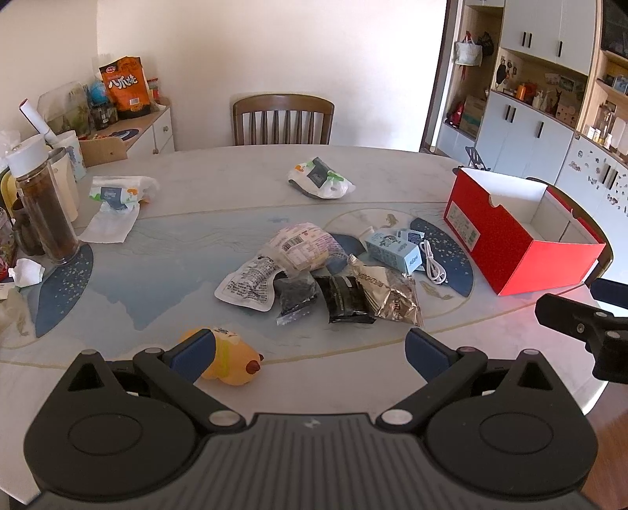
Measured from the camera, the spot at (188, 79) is 40.3 in away.
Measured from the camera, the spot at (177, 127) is 45.8 in away.
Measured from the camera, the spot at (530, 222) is 21.8 in away.
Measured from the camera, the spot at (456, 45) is 86.4 in away.
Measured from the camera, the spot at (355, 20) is 38.2 in away.
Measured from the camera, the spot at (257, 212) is 18.9 in away.
